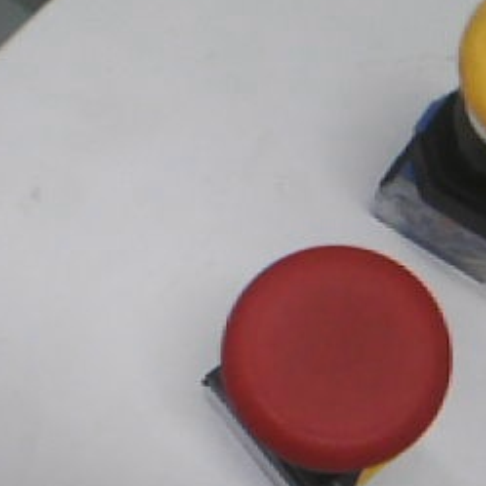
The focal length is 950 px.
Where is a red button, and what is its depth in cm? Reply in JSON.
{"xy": [336, 346], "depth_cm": 15.8}
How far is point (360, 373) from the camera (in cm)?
15.7
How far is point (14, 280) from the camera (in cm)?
23.8
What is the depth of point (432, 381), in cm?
15.7
